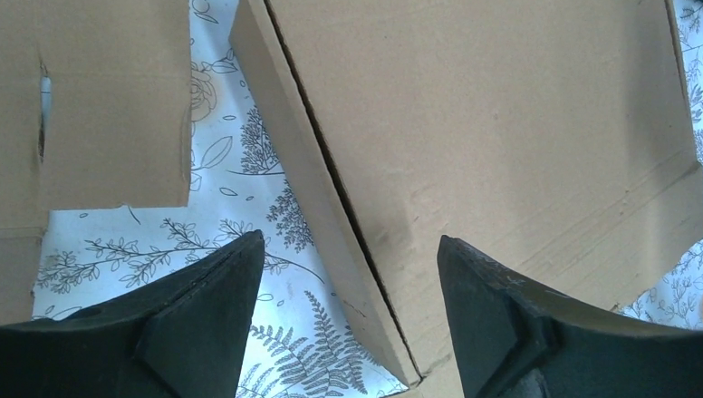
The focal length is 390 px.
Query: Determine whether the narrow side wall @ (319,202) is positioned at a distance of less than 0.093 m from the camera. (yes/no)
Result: no
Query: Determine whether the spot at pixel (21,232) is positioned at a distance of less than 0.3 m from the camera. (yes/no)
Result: yes
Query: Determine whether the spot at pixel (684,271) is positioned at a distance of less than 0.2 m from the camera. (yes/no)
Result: no
